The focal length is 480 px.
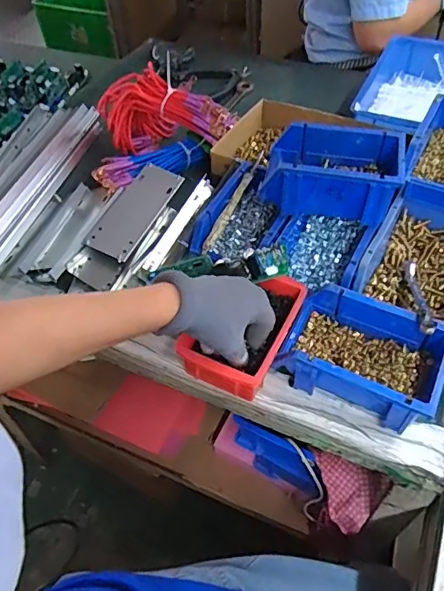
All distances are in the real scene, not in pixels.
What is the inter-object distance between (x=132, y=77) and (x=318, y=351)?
20.87 inches

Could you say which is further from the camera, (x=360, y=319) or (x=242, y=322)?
(x=360, y=319)

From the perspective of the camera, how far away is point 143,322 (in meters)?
0.40

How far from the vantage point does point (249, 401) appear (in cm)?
51.5

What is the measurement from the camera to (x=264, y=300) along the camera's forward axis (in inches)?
18.74

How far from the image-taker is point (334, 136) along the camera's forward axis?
23.12 inches

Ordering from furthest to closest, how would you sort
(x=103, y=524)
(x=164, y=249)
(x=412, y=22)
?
1. (x=103, y=524)
2. (x=412, y=22)
3. (x=164, y=249)

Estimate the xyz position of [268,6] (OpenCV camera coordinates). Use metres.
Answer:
(0.163, -1.018, 1.677)

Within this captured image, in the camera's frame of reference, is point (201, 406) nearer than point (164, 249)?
No

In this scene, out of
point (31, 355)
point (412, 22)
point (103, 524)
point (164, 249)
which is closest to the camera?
point (31, 355)

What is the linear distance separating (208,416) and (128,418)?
6.13 inches

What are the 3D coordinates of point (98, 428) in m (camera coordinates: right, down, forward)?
(-0.235, 0.253, 0.901)

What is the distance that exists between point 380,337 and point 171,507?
0.86m

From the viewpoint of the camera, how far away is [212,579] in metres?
0.53

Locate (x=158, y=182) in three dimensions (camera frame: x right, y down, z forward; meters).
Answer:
(-0.094, -0.167, 0.699)

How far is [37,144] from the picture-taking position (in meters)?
0.76

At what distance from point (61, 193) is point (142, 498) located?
81.1cm

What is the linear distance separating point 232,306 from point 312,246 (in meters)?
0.21

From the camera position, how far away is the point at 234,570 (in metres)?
0.56

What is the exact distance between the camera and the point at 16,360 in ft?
1.15

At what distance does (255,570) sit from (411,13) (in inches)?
43.38

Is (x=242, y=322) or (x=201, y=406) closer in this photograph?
(x=242, y=322)

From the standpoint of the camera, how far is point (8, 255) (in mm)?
632
